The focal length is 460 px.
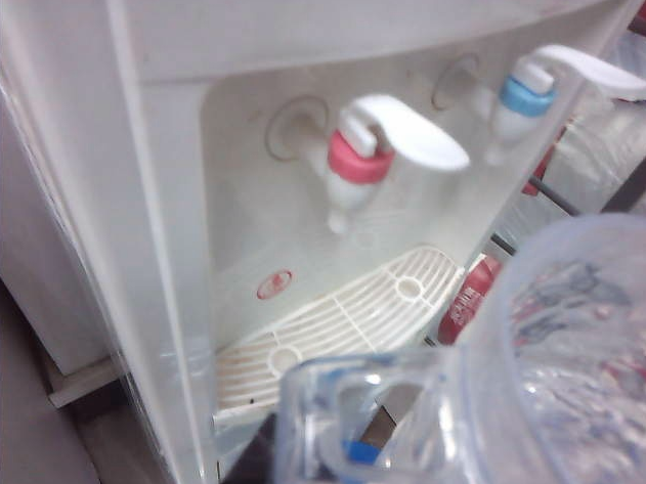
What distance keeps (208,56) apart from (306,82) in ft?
0.258

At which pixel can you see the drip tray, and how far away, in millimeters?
(334, 323), 348 millimeters

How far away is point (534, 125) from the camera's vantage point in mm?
231

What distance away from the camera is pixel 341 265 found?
33.7 cm

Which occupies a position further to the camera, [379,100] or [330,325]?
[330,325]

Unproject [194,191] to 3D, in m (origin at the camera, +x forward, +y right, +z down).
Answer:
(0.150, -0.041, -0.016)

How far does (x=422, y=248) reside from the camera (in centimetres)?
40.1

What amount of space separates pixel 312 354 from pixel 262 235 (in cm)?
11.6

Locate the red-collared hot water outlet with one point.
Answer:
[357,165]

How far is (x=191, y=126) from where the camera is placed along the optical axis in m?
0.133

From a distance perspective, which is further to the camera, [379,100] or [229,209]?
[229,209]

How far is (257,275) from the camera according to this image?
0.915 ft

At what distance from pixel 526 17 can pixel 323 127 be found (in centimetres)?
9.4

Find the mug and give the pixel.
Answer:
(568, 353)

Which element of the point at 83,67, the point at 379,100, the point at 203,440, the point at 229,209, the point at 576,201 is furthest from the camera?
the point at 576,201

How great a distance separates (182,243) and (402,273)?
0.253 m

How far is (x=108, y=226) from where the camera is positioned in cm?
14.3

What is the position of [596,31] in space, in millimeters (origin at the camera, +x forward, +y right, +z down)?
(241, 143, -110)

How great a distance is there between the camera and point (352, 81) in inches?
8.24

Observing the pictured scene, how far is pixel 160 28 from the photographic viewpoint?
0.110 meters
